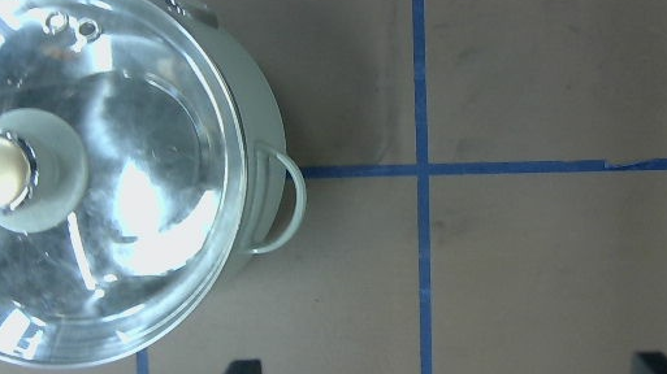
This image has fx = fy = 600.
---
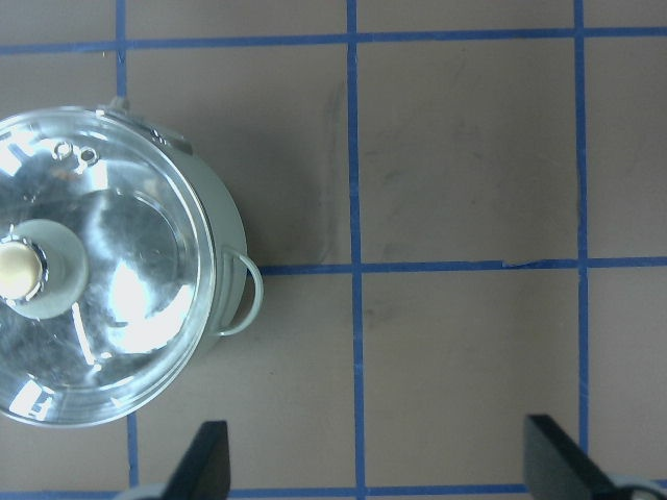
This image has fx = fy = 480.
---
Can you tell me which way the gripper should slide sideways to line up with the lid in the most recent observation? Left
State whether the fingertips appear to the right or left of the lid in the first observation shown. Right
